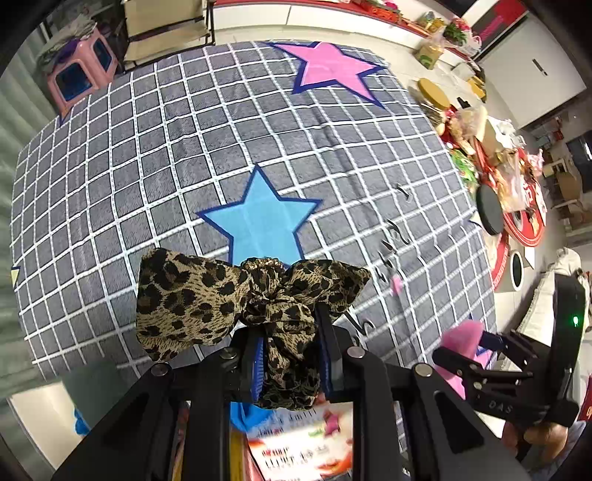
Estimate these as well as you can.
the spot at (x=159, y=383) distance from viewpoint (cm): 5.8
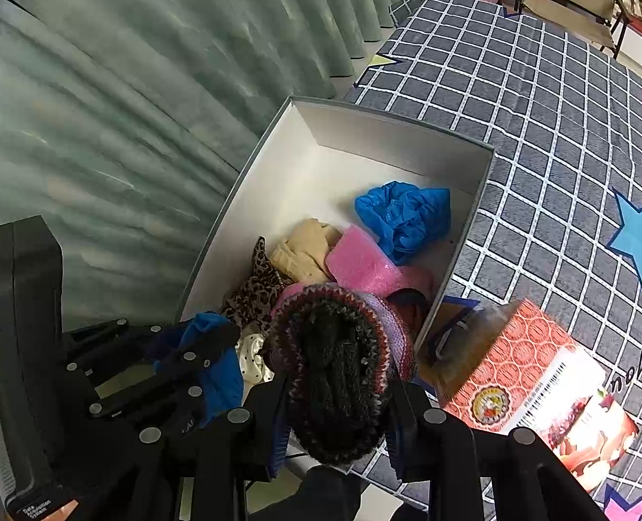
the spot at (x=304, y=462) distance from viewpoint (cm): 78.0
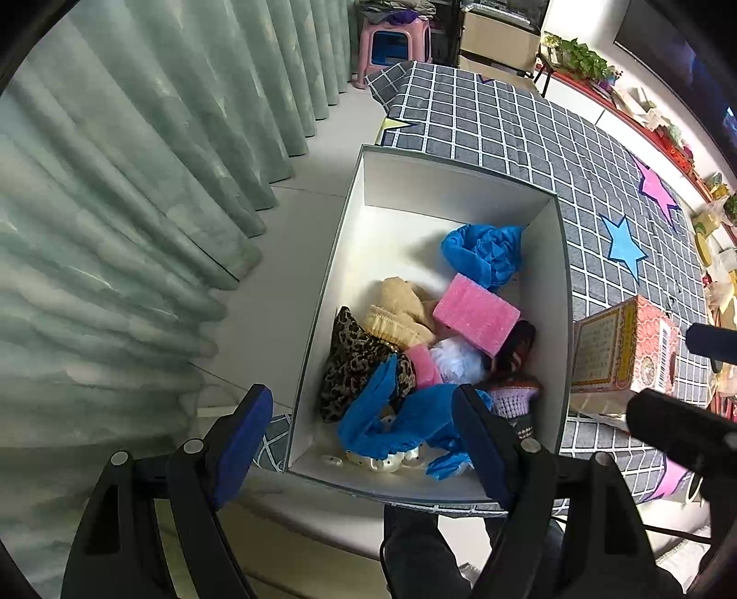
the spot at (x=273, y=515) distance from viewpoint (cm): 70.4
